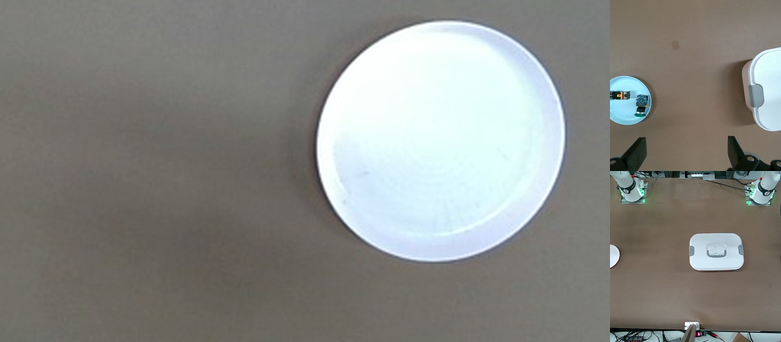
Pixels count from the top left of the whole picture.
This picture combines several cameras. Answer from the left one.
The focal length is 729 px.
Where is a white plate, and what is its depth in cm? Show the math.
Position in the image: (441, 141)
Edges: (351, 230), (529, 53)
Size in pixels = √((529 − 351)² + (230 − 53)²) = 251 px
Actual size ≈ 18.7 cm
Distance = focal length × actual size ÷ size in pixels = 729 × 18.7 ÷ 251 = 54.3 cm
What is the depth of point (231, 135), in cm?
56.2
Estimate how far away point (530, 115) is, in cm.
54.8
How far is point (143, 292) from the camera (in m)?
0.59
